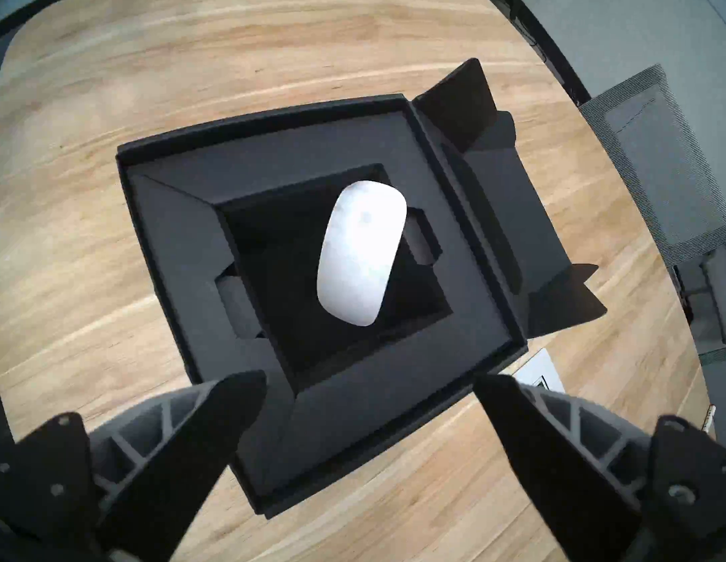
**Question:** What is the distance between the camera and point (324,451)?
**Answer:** 17.6 cm

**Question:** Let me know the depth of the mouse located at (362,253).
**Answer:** 23.5 cm

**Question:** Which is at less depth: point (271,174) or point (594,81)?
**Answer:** point (271,174)

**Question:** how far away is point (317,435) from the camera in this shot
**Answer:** 17.8 cm

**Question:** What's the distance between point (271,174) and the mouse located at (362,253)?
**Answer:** 8.0 cm

